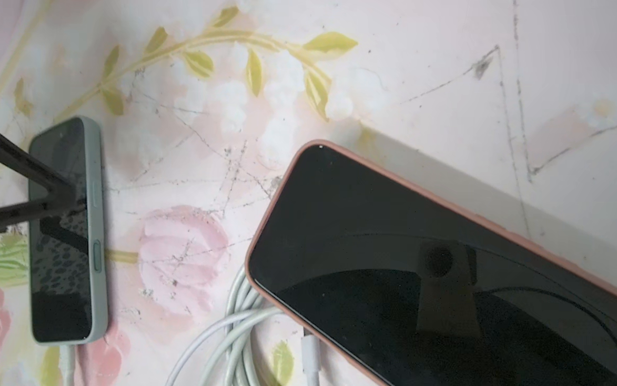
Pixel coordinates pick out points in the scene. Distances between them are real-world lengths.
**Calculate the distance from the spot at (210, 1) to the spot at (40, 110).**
18 cm

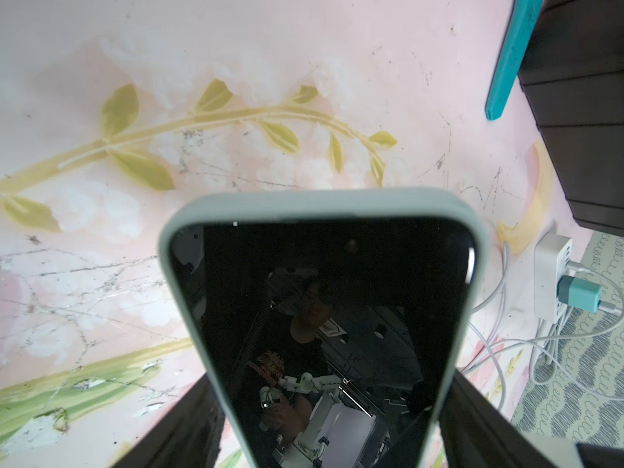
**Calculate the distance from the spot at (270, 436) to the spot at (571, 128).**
41 cm

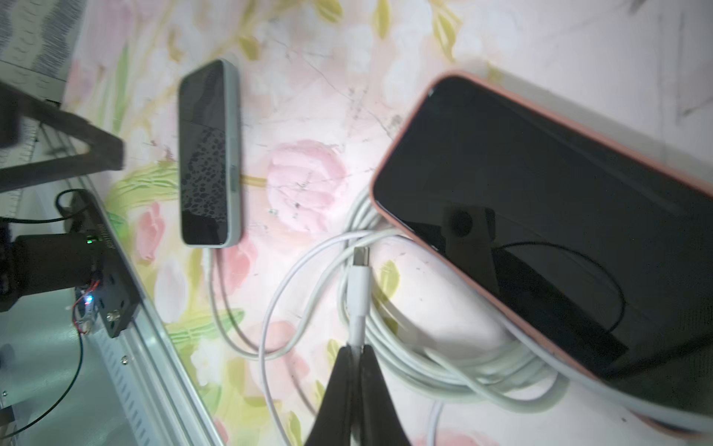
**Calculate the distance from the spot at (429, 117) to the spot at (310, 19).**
13 cm

